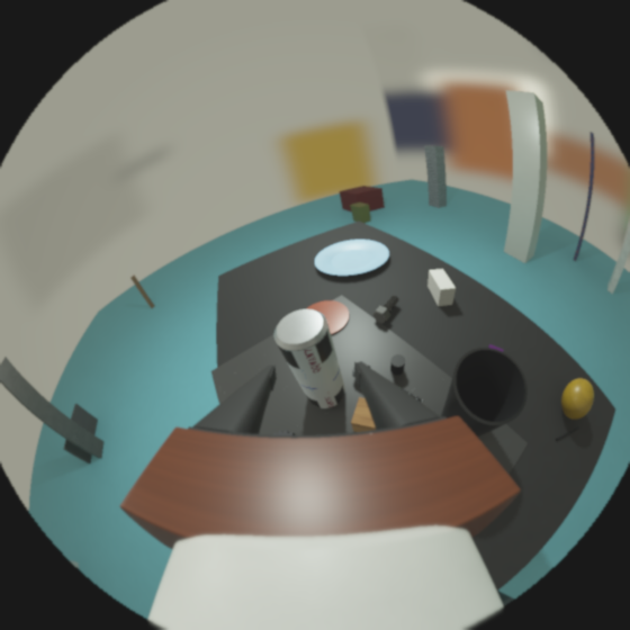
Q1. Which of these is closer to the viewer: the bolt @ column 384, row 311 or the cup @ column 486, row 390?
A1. The cup.

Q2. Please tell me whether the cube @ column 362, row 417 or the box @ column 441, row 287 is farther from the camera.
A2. The box.

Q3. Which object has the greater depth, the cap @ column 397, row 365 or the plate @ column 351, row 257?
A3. The plate.

